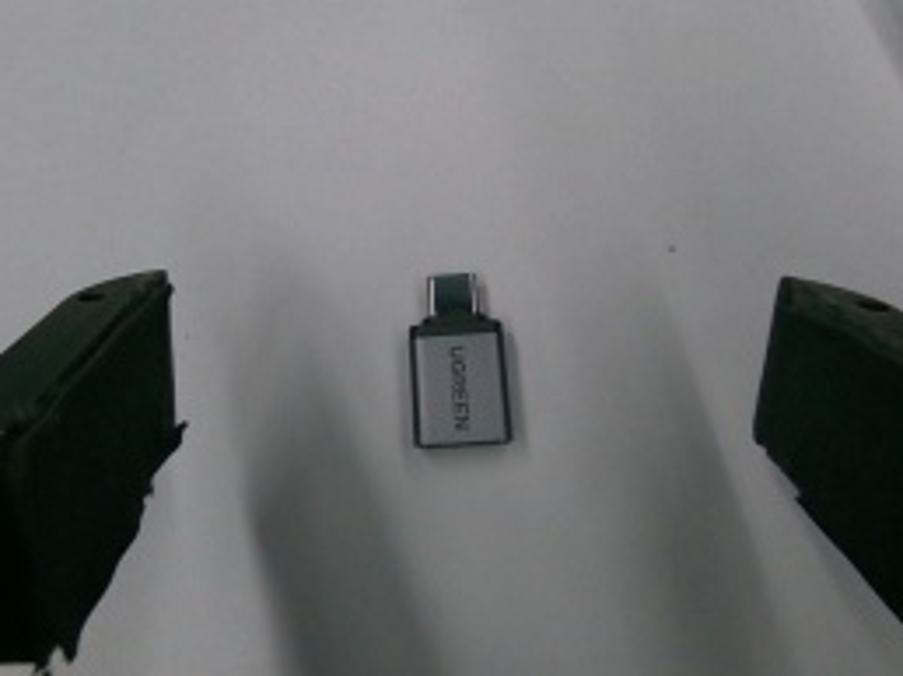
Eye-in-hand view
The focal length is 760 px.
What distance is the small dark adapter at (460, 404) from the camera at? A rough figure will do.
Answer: About 11cm
